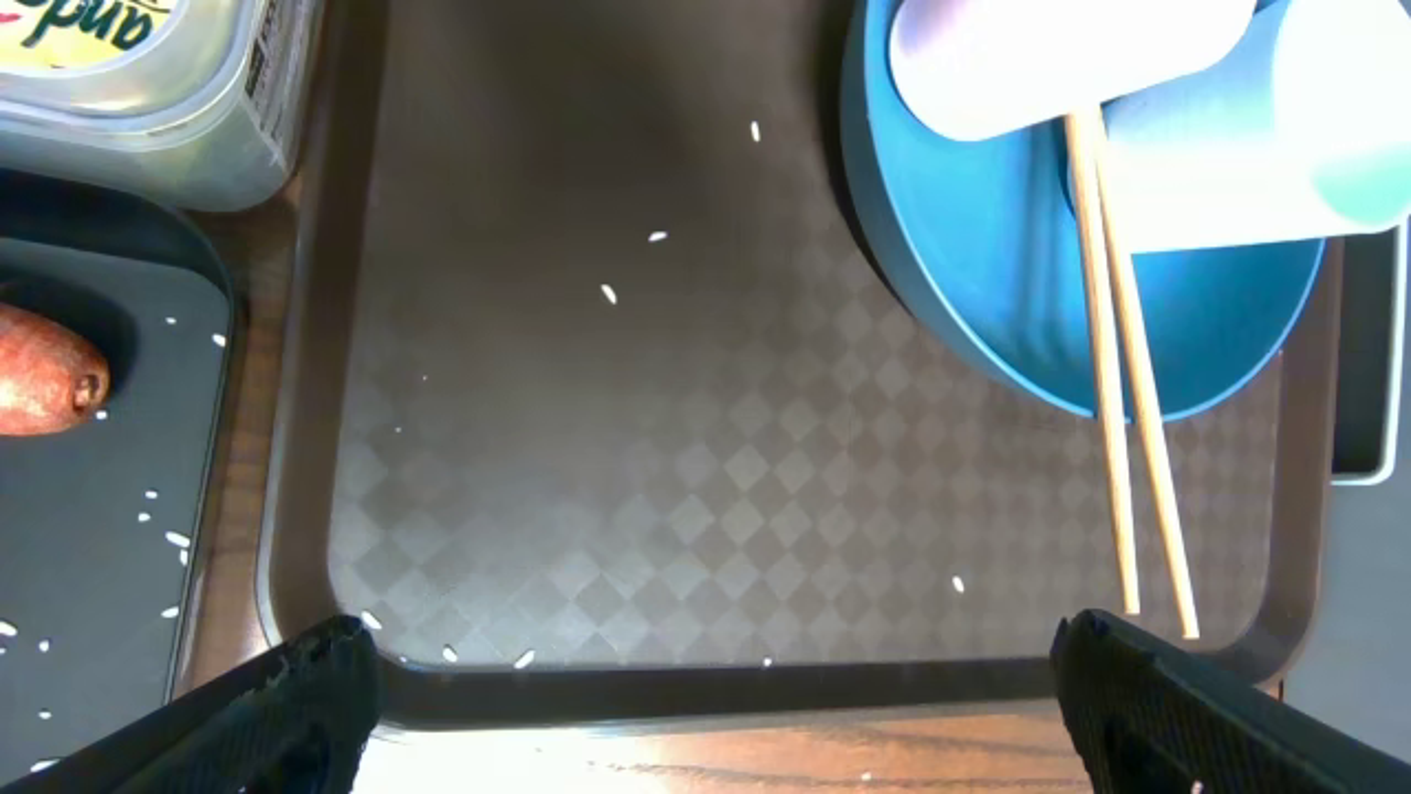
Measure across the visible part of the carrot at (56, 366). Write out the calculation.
Physical span ≈ 2.5 cm
Endpoints: (56, 320), (56, 433)
Span in the image = 433 − 320 = 113 px
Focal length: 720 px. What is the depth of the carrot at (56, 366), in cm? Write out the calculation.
Distance from the camera = focal length × physical span ÷ span in the image = 720 × 2.5 ÷ 113 = 15.9 cm
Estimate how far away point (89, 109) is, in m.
0.10
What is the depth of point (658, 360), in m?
0.23
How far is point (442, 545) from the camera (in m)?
0.20
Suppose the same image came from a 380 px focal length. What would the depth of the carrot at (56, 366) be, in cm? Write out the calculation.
Distance from the camera = focal length × physical span ÷ span in the image = 380 × 2.5 ÷ 113 = 8.4 cm
